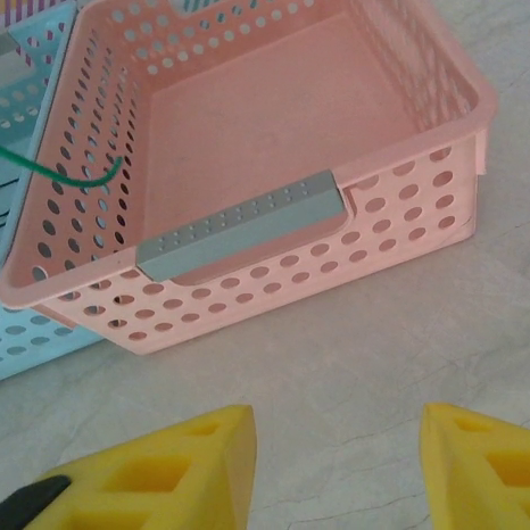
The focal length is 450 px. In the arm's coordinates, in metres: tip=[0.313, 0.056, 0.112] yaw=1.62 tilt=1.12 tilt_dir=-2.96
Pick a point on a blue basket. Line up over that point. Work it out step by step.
Blue basket: pixel (11, 341)
Where the gripper would land: (409, 502)
Gap right in the image ≈ -0.193 m
Gap up in the image ≈ 0.079 m
Image right, in the arm's axes = (cos(yaw), sin(yaw)) = (cos(1.62), sin(1.62)) = (-0.049, 0.999)
Image up, in the arm's axes = (-sin(yaw), cos(yaw)) = (-0.999, -0.049)
Move = gap right × image right + gap up × image up = -0.193 × (-0.049, 0.999) + 0.079 × (-0.999, -0.049) = (-0.069, -0.197) m
Goal = tip + move = (0.313, 0.056) + (-0.069, -0.197) = (0.244, -0.141) m
Distance to move = √((-0.069)² + (-0.197)²) = 0.209 m
Lined up before the move (within 0.02 m)? 0.209 ≥ 0.02, so no
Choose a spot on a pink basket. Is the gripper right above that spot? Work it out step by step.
Pink basket: pixel (297, 100)
Where the gripper would land: (409, 502)
Gap right in the image ≈ -0.051 m
Gap up in the image ≈ 0.266 m
Image right, in the arm's axes = (cos(yaw), sin(yaw)) = (cos(1.62), sin(1.62)) = (-0.049, 0.999)
Image up, in the arm's axes = (-sin(yaw), cos(yaw)) = (-0.999, -0.049)
Move = gap right × image right + gap up × image up = -0.051 × (-0.049, 0.999) + 0.266 × (-0.999, -0.049) = (-0.263, -0.064) m
Goal = tip + move = (0.313, 0.056) + (-0.263, -0.064) = (0.050, -0.008) m
Distance to move = √((-0.263)² + (-0.064)²) = 0.271 m
Lined up (within 0.02 m)? 0.271 ≥ 0.02, so no
